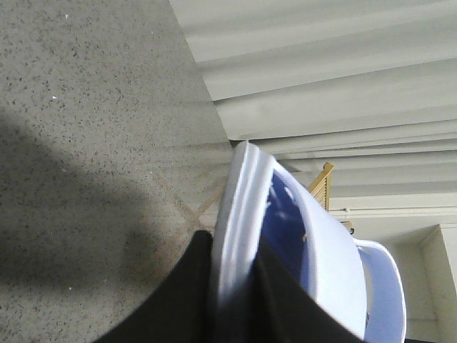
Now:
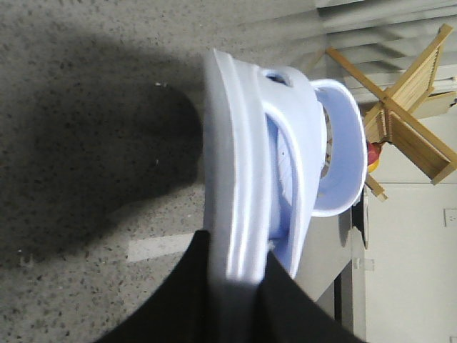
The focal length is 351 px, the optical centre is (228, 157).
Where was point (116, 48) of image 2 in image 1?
[34, 138]
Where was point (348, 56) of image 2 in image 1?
hidden
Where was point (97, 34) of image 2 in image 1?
[21, 126]
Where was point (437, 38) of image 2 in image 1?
[322, 172]
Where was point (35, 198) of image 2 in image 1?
out of view
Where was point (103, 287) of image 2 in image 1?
out of view
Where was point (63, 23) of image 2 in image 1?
out of view
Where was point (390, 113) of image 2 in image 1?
hidden
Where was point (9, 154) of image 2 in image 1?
out of view
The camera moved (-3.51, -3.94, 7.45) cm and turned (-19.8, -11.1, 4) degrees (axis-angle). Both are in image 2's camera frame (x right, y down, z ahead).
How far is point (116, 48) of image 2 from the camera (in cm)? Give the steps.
In image 1: (34, 138)
Lens distortion: small
Corrected for the turn = (34, 138) rotated by (19.8, 11.1, -4) degrees = (100, 28)
Disparity in y = 28 - 48 = -20 px
Pixels from centre = 28 - 157 = -129 px
Depth = (focal length * move down - pixels from centre * move ahead) / disparity = (351 * (-3.94) - (-129) * 7.45) / (-20) = (-1382.94 - (-961.05)) / (-20) = -421.89 / (-20) = 21.1 cm
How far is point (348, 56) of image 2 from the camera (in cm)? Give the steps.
In image 1: hidden, so can't triangulate
Estimated depth ≈ 110.4 cm
